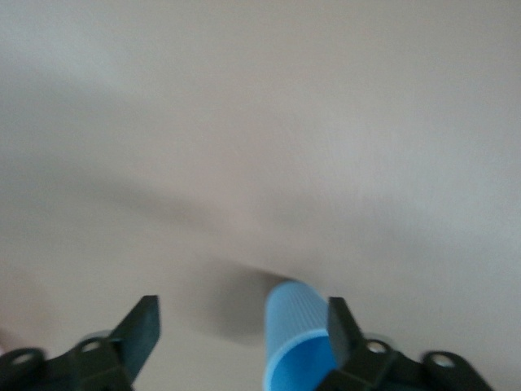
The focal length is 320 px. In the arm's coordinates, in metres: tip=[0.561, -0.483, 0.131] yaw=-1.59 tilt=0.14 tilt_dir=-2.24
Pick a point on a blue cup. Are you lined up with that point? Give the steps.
Blue cup: pixel (299, 354)
Where the gripper would land: (235, 241)
Gap right in the picture: about 0.042 m
Gap up in the picture: about -0.068 m
Picture right, in the arm's axes = (cos(yaw), sin(yaw)) = (cos(-1.59), sin(-1.59)) = (-0.019, -1.000)
Picture up, in the arm's axes = (-sin(yaw), cos(yaw)) = (1.000, -0.019)
Move = gap right * picture right + gap up * picture up = 0.042 * (-0.019, -1.000) + (-0.068) * (1.000, -0.019) = (-0.069, -0.041) m
Target = tip + move = (0.561, -0.483) + (-0.069, -0.041) = (0.492, -0.524) m
Distance to move = sqrt((-0.069)^2 + (-0.041)^2) = 0.080 m
Lined up (within 0.02 m)? 0.080 >= 0.02, so no
